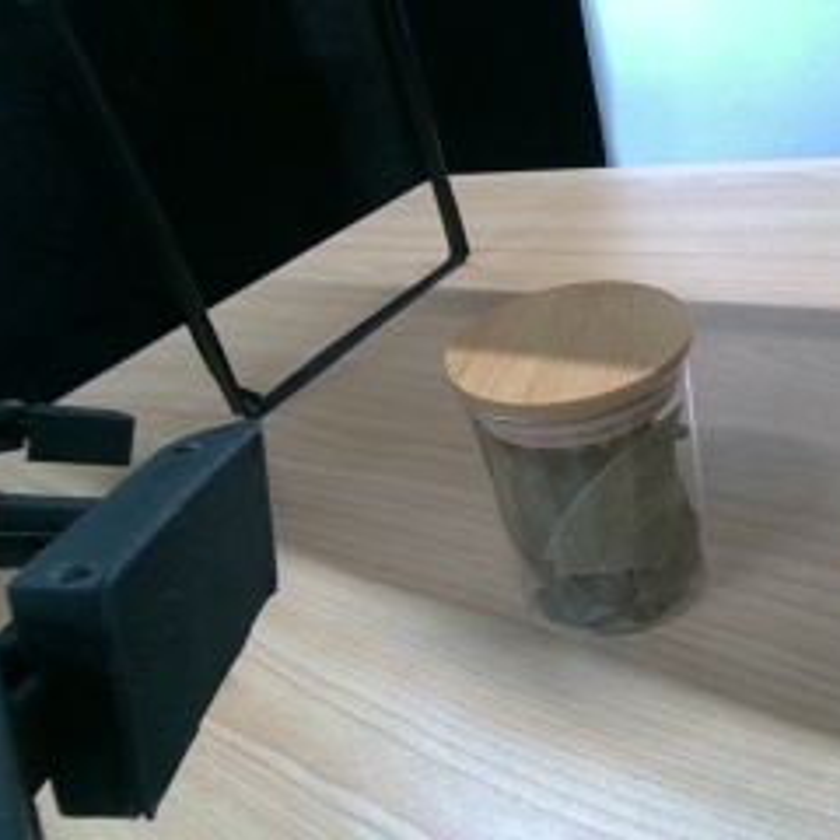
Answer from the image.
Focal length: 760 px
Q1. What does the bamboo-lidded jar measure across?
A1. Probably around 0.057 meters.

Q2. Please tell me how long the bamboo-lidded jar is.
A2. I'd guess 0.101 meters.

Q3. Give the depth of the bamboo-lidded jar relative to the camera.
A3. 0.193 meters from the camera.

